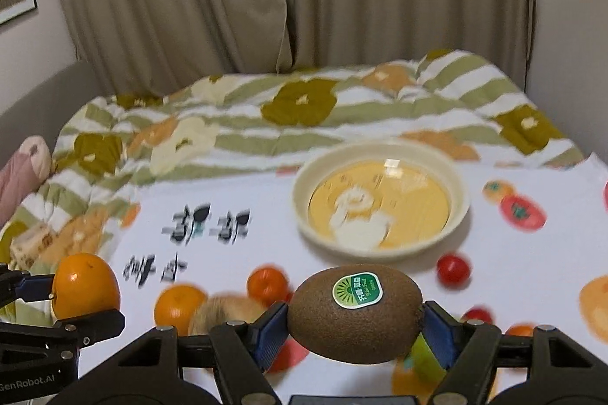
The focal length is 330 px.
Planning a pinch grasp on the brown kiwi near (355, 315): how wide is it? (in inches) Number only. 2.1
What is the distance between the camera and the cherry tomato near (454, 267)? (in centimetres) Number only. 28.1
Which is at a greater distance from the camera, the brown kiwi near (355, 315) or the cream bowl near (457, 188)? cream bowl
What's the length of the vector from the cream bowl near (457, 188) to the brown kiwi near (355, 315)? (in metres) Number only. 0.274
